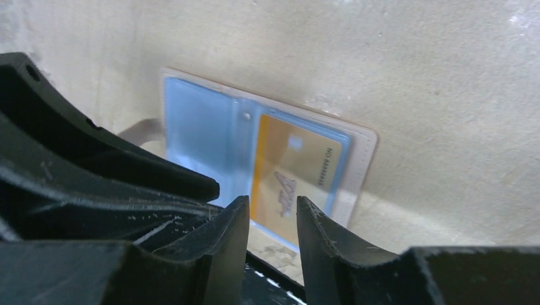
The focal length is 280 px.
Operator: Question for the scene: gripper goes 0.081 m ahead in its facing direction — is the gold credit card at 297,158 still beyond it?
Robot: no
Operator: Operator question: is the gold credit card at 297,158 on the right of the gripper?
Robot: yes
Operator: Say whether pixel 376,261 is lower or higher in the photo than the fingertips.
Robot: lower
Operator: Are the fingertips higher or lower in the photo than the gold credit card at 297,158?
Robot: lower
